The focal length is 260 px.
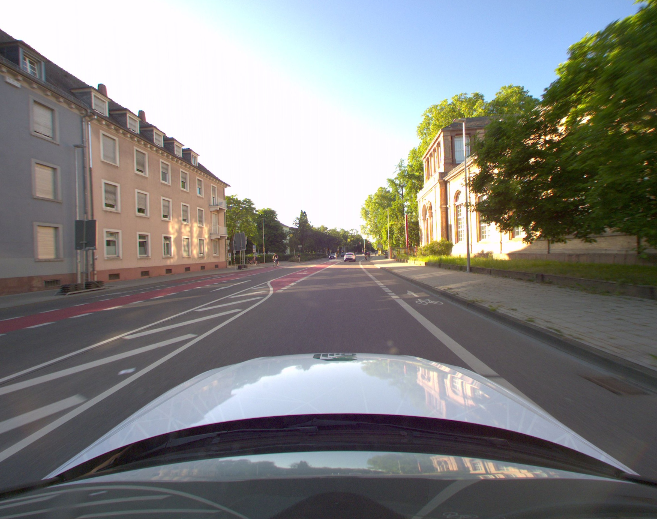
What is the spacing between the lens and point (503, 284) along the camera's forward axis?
32.3ft

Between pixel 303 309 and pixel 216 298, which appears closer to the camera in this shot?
pixel 303 309

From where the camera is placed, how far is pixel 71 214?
53.6 ft

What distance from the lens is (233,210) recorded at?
48.8m

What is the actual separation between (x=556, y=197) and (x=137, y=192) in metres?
26.6

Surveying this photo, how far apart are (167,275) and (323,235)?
55.7 m

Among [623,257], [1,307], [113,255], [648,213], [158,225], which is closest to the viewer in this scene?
[648,213]

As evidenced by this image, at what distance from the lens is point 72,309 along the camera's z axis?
860 centimetres

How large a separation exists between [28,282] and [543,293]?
23.0 metres

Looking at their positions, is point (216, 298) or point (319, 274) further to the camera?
point (319, 274)

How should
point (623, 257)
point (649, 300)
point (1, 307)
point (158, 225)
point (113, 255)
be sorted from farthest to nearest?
1. point (158, 225)
2. point (113, 255)
3. point (623, 257)
4. point (1, 307)
5. point (649, 300)

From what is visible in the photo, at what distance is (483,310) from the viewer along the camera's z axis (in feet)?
21.4

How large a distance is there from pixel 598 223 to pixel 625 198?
4.65ft

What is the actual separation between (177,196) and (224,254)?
35.3 ft

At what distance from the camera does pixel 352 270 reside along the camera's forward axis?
22617 mm

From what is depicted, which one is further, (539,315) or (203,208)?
(203,208)

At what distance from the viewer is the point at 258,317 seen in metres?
6.46

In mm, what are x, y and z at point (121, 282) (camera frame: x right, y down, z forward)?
(-14670, 1574, 18896)

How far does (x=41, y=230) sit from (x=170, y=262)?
10439 mm

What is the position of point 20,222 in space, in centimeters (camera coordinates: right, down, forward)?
(-1599, -188, 1384)

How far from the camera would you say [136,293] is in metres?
12.5

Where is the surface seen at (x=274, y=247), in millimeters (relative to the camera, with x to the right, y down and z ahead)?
(-13194, -2924, 64614)

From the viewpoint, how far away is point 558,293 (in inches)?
295
